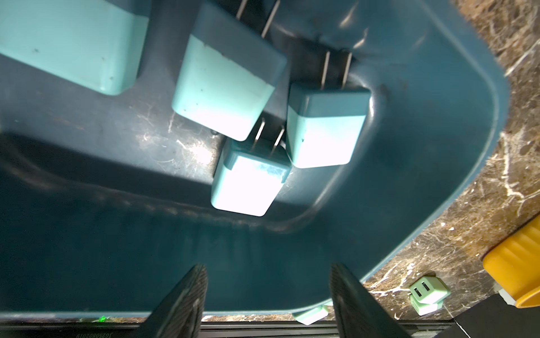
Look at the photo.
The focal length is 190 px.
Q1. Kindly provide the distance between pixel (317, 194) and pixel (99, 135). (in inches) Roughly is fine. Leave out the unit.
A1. 6

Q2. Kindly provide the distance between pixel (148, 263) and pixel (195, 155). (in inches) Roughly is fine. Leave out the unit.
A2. 3

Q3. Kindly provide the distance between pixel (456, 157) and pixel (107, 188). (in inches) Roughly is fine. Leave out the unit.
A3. 8

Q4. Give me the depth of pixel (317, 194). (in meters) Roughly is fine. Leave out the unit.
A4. 0.17

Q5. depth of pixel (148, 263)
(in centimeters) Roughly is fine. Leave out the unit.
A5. 12

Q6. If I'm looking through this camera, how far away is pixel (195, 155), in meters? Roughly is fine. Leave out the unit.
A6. 0.13

